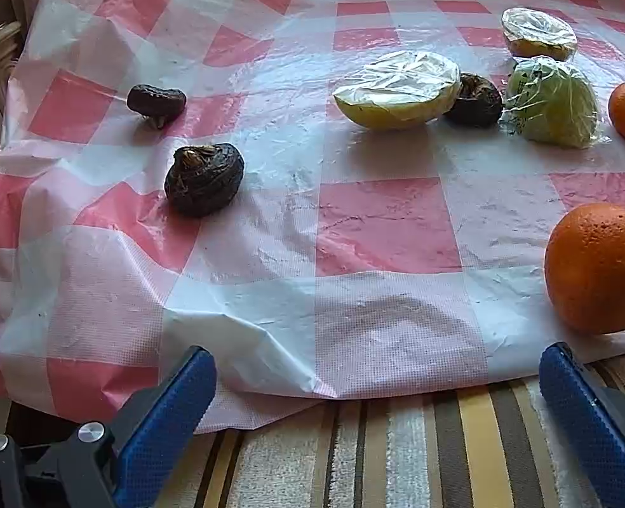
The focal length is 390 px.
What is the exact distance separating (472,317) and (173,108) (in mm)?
223

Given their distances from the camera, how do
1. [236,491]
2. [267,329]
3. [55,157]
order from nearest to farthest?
[236,491], [267,329], [55,157]

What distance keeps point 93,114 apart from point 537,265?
0.298 meters

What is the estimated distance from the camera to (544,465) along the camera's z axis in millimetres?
82

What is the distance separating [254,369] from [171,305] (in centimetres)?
3.5

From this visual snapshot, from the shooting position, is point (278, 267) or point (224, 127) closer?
point (278, 267)

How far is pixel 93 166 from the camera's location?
8.50 inches

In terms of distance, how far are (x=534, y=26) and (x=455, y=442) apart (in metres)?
0.286

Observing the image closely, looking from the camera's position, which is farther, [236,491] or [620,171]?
[620,171]

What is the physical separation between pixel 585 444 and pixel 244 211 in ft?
0.526

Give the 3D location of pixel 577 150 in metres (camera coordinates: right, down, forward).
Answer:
(0.143, -0.057, 0.174)

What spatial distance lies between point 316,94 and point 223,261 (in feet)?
0.457

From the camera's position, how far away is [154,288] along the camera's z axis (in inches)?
5.05

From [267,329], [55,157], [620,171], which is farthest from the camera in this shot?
[55,157]

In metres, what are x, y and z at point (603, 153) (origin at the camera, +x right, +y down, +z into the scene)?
(0.161, -0.057, 0.170)

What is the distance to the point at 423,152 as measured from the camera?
188 mm

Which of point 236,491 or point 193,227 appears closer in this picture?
point 236,491

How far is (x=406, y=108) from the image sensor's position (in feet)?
0.557

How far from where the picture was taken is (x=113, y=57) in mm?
255

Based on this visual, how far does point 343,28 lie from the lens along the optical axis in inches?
12.84

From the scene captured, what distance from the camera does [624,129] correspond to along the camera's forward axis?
168 mm

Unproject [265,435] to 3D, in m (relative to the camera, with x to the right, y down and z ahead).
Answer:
(-0.017, 0.059, 0.118)

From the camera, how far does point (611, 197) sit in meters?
0.150
